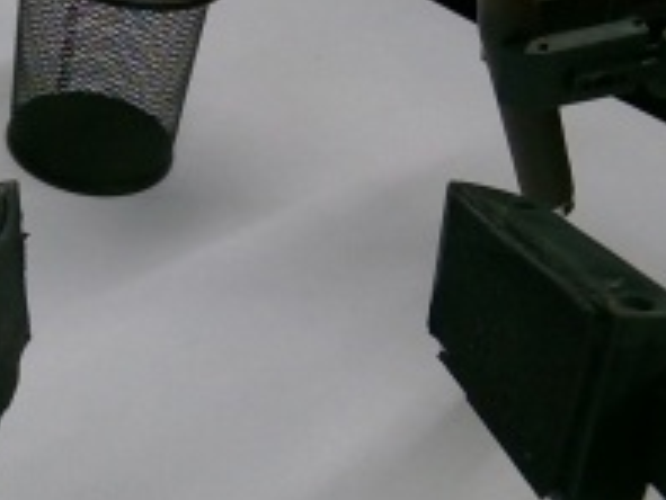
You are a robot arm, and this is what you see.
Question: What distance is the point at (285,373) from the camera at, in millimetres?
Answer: 288

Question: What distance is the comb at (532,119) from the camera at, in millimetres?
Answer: 262

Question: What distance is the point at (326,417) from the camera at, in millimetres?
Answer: 280

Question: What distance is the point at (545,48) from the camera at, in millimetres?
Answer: 237

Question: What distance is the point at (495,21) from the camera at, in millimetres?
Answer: 232

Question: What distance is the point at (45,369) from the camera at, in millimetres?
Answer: 249

